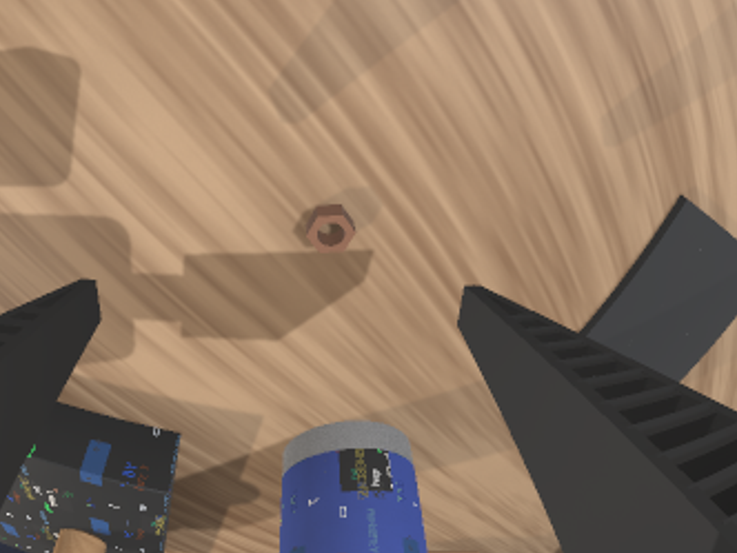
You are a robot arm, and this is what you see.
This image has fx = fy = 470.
Does the nut seen at <329, 238> lie farther from the camera than the tile seen at <678, 294>? (Y/N)
N.
Does the box seen at <94, 489> lie farther from the camera than point <509, 109>? (Y/N)
Y.
Does point <96, 414> lie farther from the camera than point <74, 252>? (Y/N)
Y.
Does point <691, 83> lie farther from the camera than point <711, 236>? (Y/N)
N.
